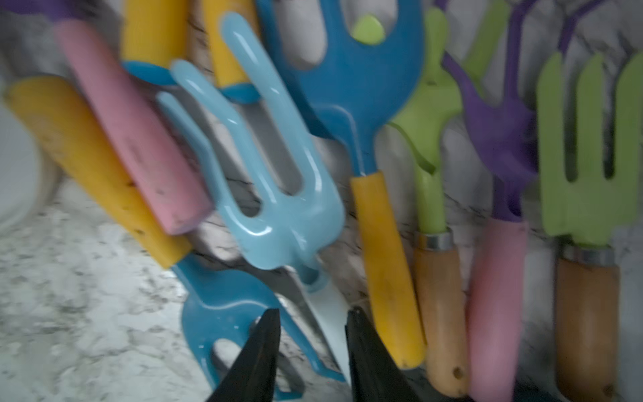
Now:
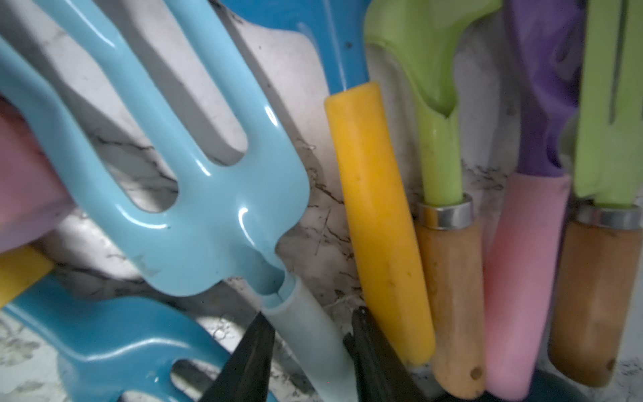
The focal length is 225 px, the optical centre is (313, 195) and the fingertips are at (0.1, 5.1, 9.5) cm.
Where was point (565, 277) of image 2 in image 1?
[561, 305]
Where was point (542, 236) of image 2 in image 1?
[508, 265]
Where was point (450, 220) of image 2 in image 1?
[435, 244]
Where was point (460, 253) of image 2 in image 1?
[442, 268]
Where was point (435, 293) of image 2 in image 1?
[425, 300]
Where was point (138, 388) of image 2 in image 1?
[227, 337]
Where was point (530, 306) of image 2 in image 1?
[506, 322]
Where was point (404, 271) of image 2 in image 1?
[399, 289]
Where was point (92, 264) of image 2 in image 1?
[208, 250]
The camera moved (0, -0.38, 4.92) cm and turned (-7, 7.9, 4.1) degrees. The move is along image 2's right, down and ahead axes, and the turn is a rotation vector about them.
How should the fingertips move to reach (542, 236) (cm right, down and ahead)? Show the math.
Match in image 1: (508, 265)
Lens distortion: small
With the camera's turn undone = (508, 265) rotated by (7, -7.9, -4.1) degrees = (458, 219)
Shift in x = 458 - 542 = -84 px
Pixels from centre = 458 - 313 = 145 px
Depth = (focal length · move right - pixels from centre · move ahead) / shift = (225 · 0 - 145 · 4.92) / (-84) = (0 - 713.4) / (-84) = -713.4 / (-84) = 8.5 cm
Right of the camera = (x - centre x) · depth / focal length = (542 - 313) · 8.5 / 225 = 8.7 cm
Down from the camera = (y - centre y) · depth / focal length = (236 - 195) · 8.5 / 225 = 1.5 cm
Offset = (right, down, depth) - fingertips = (8.7, 1.5, 8.5) - (0.1, 5.1, 9.5) = (8.6, -3.6, -1.0) cm
Would closing now pinch that exact spot? no
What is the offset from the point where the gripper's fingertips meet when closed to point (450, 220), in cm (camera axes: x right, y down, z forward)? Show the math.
Match in image 1: (435, 244)
Lens distortion: small
With the camera's turn undone = (435, 244) rotated by (7, -7.9, -4.1) degrees = (398, 207)
Shift in x = 398 - 450 = -52 px
Pixels from centre = 398 - 313 = 85 px
Depth = (focal length · move right - pixels from centre · move ahead) / shift = (225 · 0 - 85 · 4.92) / (-52) = (0 - 418.2) / (-52) = -418.2 / (-52) = 8.0 cm
Right of the camera = (x - centre x) · depth / focal length = (450 - 313) · 8.0 / 225 = 4.9 cm
Down from the camera = (y - centre y) · depth / focal length = (220 - 195) · 8.0 / 225 = 0.9 cm
Offset = (right, down, depth) - fingertips = (4.9, 0.9, 8.0) - (0.1, 5.1, 9.5) = (4.8, -4.2, -1.5) cm
Would closing now pinch that exact spot? no
